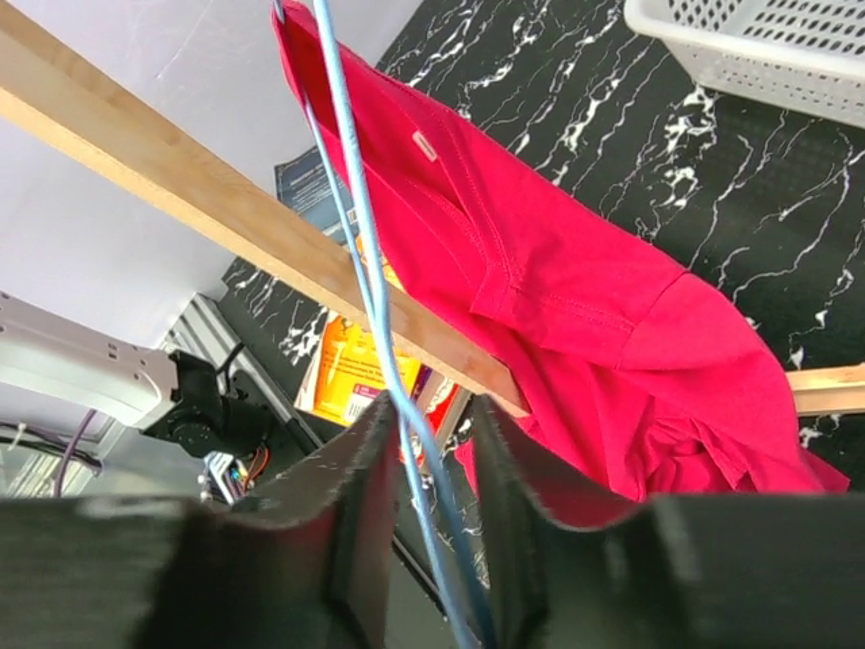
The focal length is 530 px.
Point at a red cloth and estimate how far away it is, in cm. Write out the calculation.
Position in the image: (650, 384)
Edges: (517, 381), (620, 230)
Apparent size = sqrt((620 - 517)**2 + (381 - 230)**2) = 183 px
Physical size ~ 11.7 cm
Depth = focal length * physical size / apparent size = 530 * 11.7 / 183 = 33.9 cm
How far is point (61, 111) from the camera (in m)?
0.13
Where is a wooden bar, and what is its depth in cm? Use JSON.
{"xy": [56, 95], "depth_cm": 13.3}
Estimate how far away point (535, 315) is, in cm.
35.1
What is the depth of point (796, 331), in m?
0.38
